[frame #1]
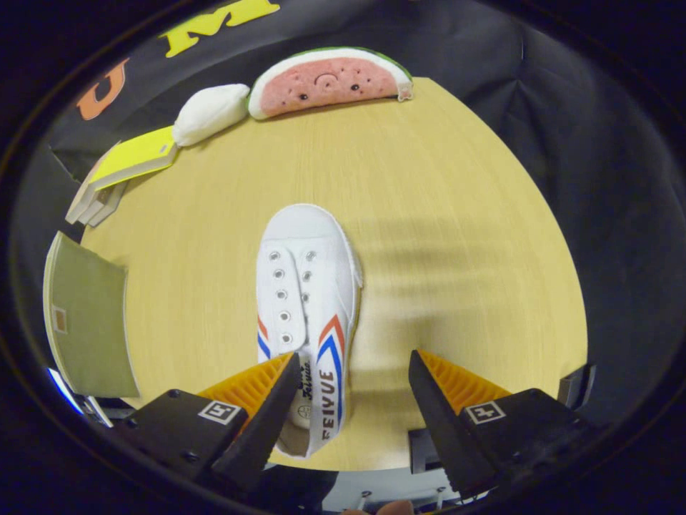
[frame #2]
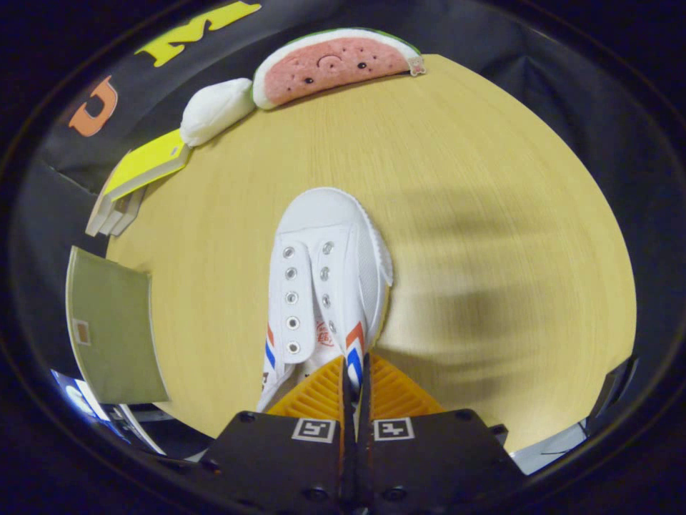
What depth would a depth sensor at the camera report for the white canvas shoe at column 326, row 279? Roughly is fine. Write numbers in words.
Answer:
one hundred forty-four millimetres
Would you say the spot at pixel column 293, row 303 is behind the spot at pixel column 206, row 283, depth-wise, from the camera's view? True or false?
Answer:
false
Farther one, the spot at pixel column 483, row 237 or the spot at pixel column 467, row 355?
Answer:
the spot at pixel column 483, row 237
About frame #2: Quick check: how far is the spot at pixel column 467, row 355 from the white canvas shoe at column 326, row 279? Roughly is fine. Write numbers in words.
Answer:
one hundred seventeen millimetres
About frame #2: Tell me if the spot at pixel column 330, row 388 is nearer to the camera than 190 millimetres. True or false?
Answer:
true
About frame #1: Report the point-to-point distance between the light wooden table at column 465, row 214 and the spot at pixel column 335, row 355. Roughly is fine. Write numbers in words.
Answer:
one hundred eighty-five millimetres
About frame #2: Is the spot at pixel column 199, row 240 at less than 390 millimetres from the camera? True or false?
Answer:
true
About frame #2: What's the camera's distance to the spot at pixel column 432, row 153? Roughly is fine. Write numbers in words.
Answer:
one hundred eighty-four millimetres
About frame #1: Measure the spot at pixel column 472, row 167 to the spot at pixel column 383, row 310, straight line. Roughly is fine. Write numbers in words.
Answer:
two hundred thirteen millimetres
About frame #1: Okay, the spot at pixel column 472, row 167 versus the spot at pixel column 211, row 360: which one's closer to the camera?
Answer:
the spot at pixel column 211, row 360
